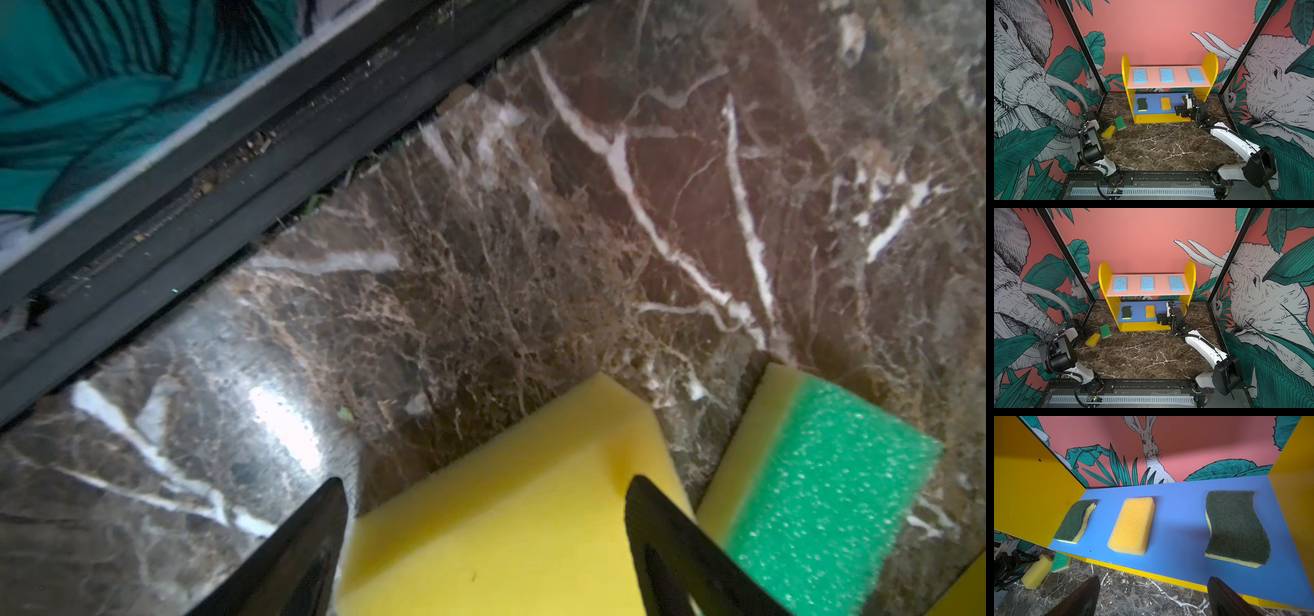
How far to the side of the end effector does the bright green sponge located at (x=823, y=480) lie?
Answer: Looks like 12.2 cm right.
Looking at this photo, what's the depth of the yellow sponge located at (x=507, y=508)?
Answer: 9.3 cm, roughly.
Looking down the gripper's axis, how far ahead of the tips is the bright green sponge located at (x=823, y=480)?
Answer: 2.0 cm or so.
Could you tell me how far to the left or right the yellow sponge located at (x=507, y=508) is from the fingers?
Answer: Around 0.7 cm right.
